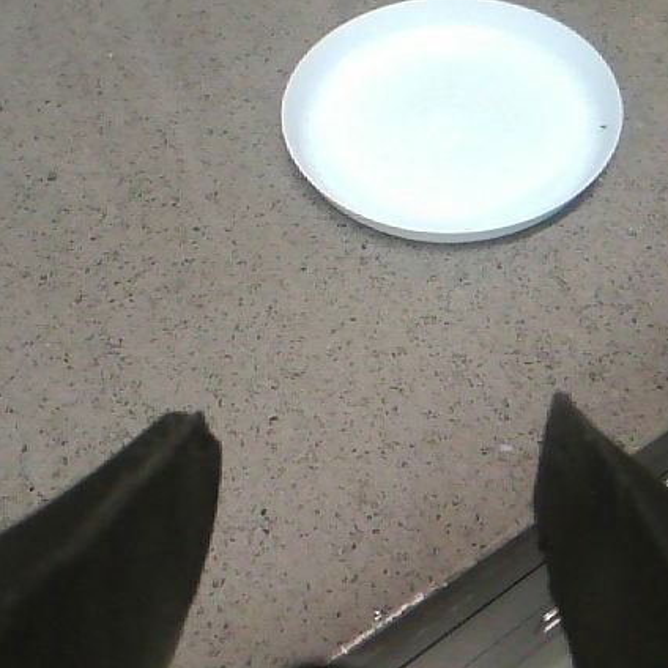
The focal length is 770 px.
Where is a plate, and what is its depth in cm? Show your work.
Position in the image: (448, 118)
Edges: (282, 119), (621, 119)
Size in pixels = 621 - 282 = 339 px
Real size ~ 18.0 cm
Distance from the camera = focal length * real size / size in pixels = 770 * 18.0 / 339 = 40.9 cm
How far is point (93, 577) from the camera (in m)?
0.081
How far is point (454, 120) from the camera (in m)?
0.430
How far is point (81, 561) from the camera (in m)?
0.078
